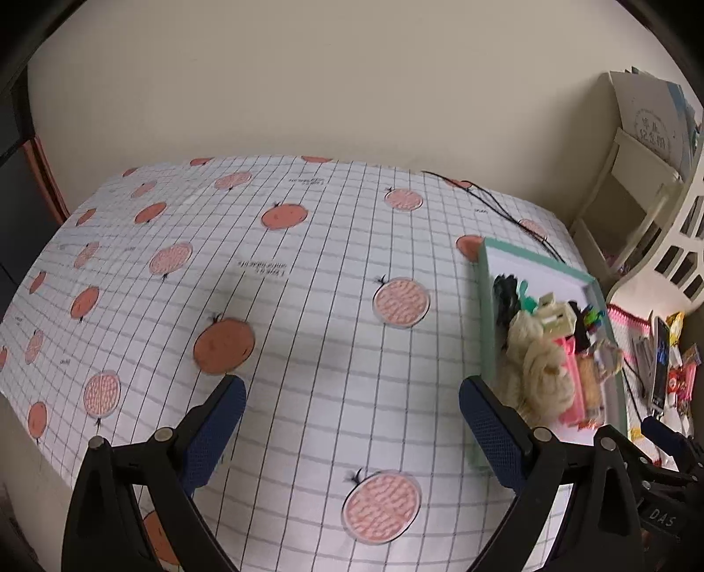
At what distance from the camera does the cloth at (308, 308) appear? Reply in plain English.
The z-distance from the camera to the cloth at (308, 308) is 11.4 inches.

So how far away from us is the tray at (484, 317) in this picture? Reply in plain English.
From the lens, the tray at (484, 317) is about 11.2 inches away.

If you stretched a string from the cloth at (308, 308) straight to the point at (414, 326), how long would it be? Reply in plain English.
Straight-line distance, the cloth at (308, 308) to the point at (414, 326): 4.5 inches.

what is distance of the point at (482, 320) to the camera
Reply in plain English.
The depth of the point at (482, 320) is 11.3 inches.

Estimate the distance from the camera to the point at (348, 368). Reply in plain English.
In camera coordinates, the point at (348, 368) has a depth of 9.9 inches.

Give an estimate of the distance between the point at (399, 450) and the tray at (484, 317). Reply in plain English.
The point at (399, 450) and the tray at (484, 317) are 6.9 inches apart.

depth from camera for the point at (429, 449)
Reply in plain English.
The point at (429, 449) sits 8.3 inches from the camera.

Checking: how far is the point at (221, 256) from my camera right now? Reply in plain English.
Relative to the camera, the point at (221, 256) sits at a depth of 12.9 inches.

